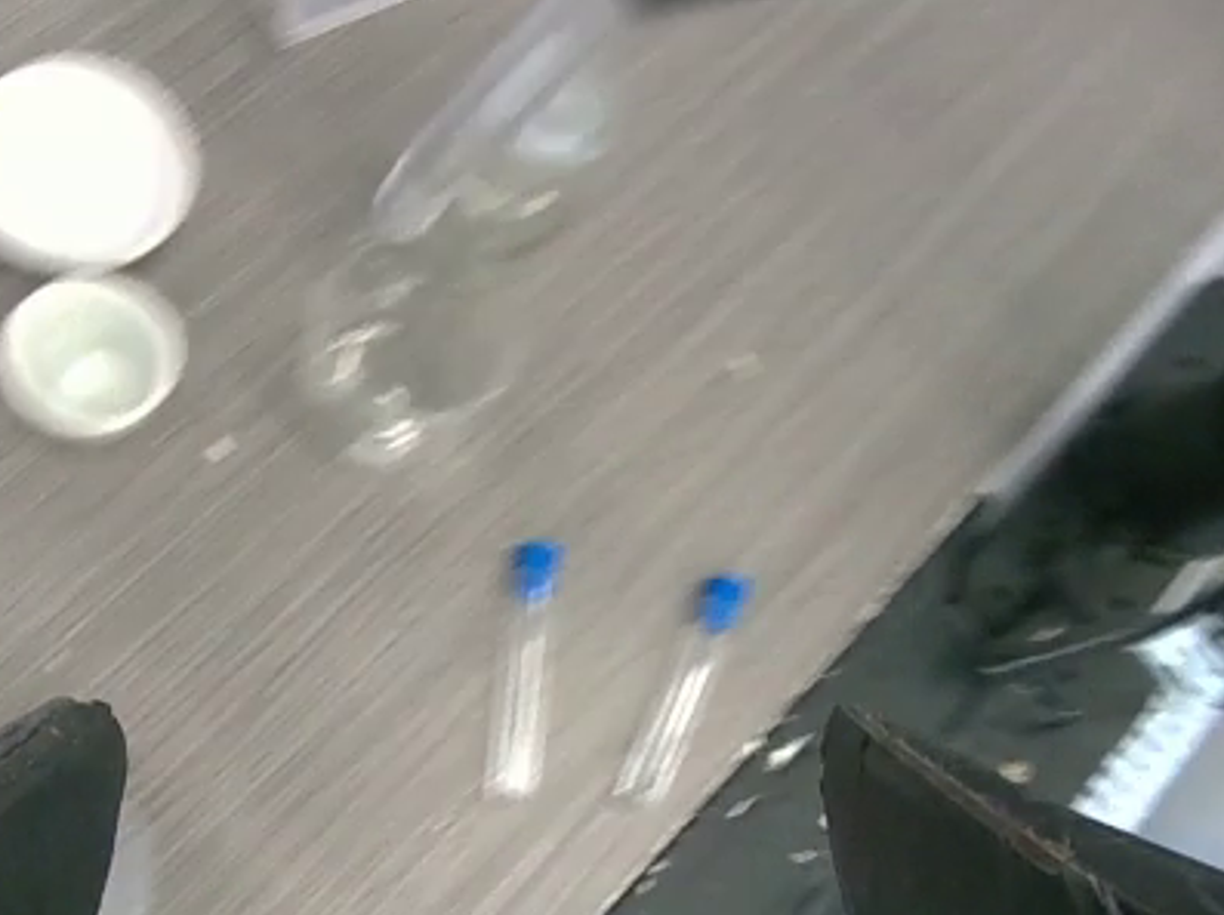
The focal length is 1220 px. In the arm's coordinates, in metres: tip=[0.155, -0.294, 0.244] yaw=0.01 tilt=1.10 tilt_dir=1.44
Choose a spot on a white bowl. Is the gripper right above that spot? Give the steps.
White bowl: pixel (87, 355)
Going straight down, the gripper lands at: (273, 793)
Gap right in the picture ≈ -0.060 m
Gap up in the picture ≈ 0.124 m
Picture right, in the arm's axes = (cos(yaw), sin(yaw)) = (cos(0.01), sin(0.01)) = (1.000, 0.010)
Picture up, in the arm's axes = (-sin(yaw), cos(yaw)) = (-0.010, 1.000)
Move = gap right * picture right + gap up * picture up = -0.060 * (1.000, 0.010) + 0.124 * (-0.010, 1.000) = (-0.061, 0.123) m
Goal = tip + move = (0.155, -0.294) + (-0.061, 0.123) = (0.094, -0.171) m
Distance to move = sqrt((-0.061)^2 + 0.123^2) = 0.137 m
Lined up (within 0.02 m)? 0.137 >= 0.02, so no
